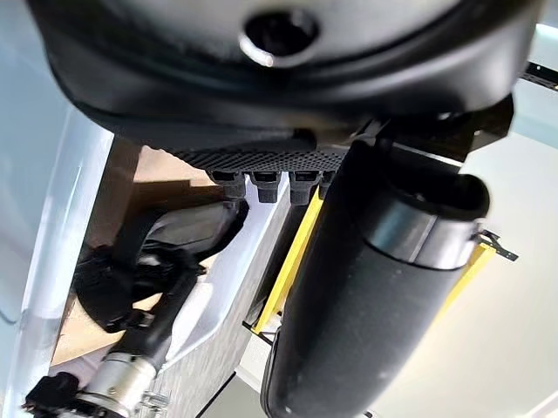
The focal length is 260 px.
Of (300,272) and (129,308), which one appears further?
(129,308)

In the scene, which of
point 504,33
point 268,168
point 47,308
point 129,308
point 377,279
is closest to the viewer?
point 504,33

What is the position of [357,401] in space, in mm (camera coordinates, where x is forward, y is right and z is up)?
(83, 21, -57)

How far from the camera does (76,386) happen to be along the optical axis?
24.0 centimetres

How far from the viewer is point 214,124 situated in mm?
55

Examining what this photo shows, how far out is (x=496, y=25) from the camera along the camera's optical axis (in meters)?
0.037

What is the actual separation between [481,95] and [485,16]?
0.012 m

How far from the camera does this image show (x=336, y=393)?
0.082 metres

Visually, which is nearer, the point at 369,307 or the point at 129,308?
the point at 369,307

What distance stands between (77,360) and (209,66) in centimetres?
50.2

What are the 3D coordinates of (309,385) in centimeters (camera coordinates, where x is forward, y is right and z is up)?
(8.2, 0.6, -5.1)

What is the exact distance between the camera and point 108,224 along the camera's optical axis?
0.320 m

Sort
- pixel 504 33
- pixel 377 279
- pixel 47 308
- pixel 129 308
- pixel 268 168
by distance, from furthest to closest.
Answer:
pixel 129 308
pixel 47 308
pixel 268 168
pixel 377 279
pixel 504 33

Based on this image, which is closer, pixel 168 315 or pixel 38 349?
pixel 38 349

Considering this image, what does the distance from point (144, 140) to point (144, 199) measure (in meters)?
0.312

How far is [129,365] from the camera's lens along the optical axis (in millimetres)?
262

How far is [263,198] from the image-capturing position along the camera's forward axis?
0.181 m

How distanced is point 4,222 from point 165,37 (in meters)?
0.302

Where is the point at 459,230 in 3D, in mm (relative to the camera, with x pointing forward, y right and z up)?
(53, 34, -2)

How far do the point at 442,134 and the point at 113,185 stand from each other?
1.127ft

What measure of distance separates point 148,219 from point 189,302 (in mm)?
116

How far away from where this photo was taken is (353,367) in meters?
0.074

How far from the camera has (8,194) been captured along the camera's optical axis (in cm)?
22.4
